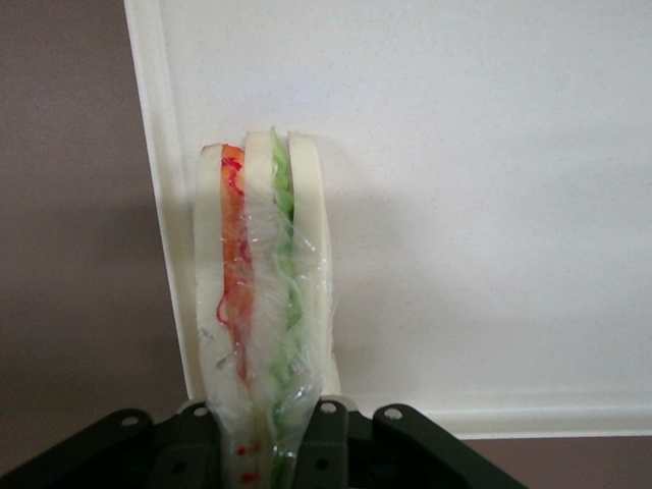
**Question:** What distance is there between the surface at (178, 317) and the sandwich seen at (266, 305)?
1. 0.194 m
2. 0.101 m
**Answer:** 2.

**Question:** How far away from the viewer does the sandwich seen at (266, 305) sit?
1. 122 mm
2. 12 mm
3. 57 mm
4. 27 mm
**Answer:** 1.

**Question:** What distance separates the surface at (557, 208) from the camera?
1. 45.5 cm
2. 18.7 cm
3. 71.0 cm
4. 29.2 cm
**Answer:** 2.

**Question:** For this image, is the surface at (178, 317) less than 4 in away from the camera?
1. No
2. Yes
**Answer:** 1.

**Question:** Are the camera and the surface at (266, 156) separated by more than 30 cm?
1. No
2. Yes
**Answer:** 1.

